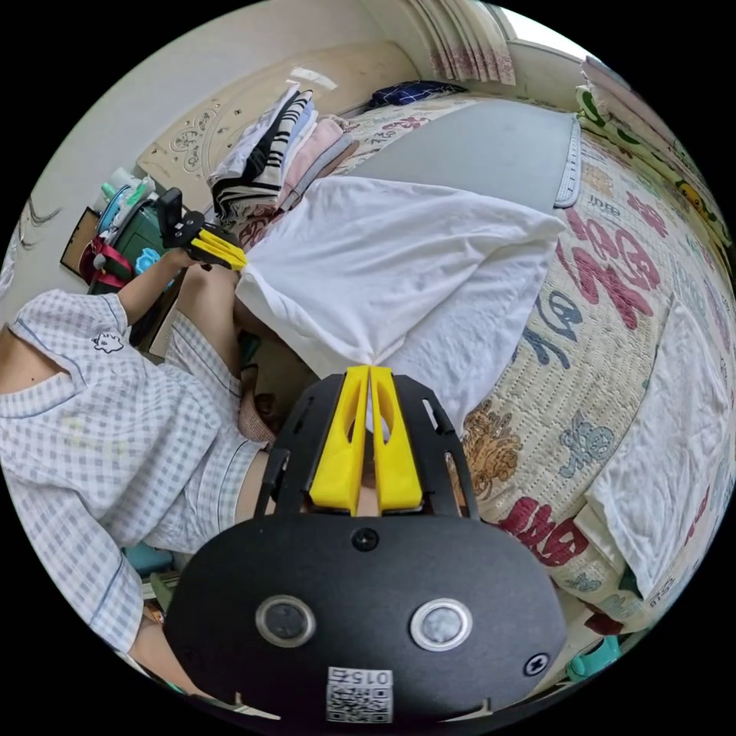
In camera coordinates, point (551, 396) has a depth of 21.9 centimetres.
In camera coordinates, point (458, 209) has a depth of 31.6 centimetres.
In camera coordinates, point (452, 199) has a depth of 32.3 centimetres.
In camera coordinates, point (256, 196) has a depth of 48.0 centimetres.
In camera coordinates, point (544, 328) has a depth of 24.5 centimetres.
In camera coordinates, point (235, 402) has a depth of 60.6 centimetres.
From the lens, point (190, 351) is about 48.5 centimetres away.
